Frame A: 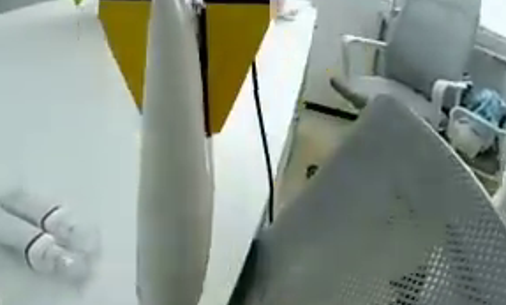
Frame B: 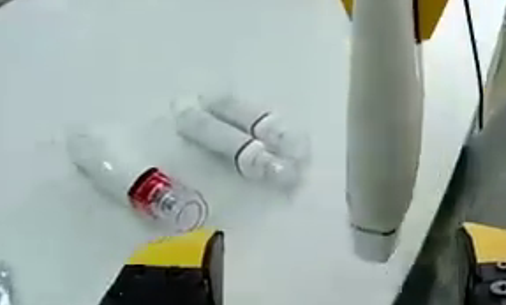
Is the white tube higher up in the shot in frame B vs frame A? yes
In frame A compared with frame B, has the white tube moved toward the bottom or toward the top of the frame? toward the bottom
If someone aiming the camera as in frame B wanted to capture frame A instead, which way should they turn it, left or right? right
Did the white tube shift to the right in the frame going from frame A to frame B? yes
